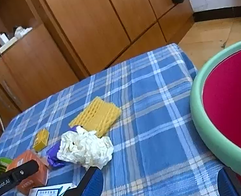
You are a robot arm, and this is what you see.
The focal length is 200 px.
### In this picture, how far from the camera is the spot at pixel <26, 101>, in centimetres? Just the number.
92.1

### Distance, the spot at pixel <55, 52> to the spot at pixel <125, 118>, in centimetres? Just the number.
79.2

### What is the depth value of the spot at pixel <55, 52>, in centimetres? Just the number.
96.3

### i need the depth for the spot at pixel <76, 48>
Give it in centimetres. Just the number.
97.5

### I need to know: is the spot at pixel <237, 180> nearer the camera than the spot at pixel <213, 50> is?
yes

